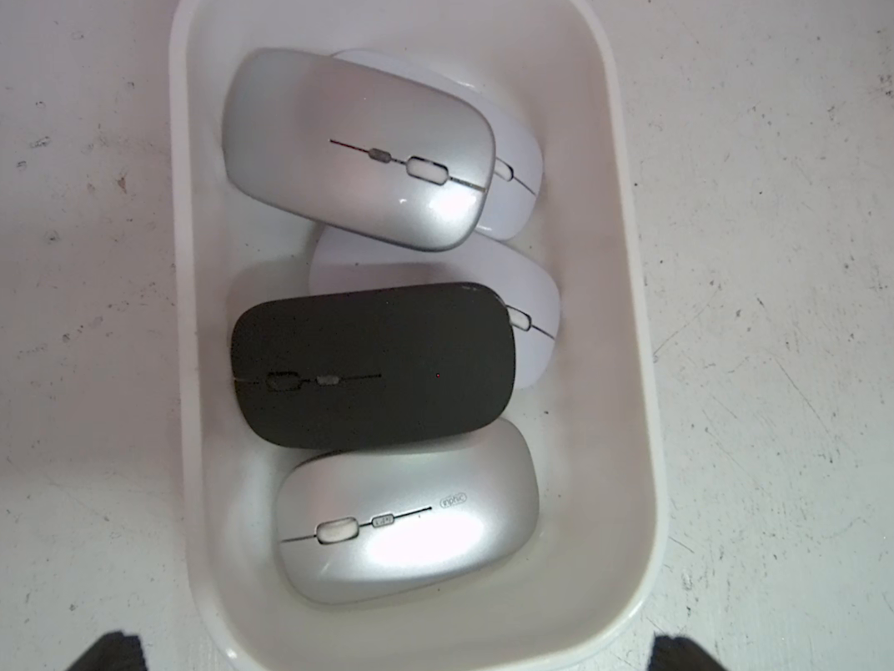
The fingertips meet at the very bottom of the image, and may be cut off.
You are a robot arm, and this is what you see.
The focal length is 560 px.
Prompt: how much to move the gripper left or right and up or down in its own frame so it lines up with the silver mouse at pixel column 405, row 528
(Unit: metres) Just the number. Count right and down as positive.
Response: -0.004, 0.068

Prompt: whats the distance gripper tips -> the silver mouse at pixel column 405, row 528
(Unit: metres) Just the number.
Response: 0.125

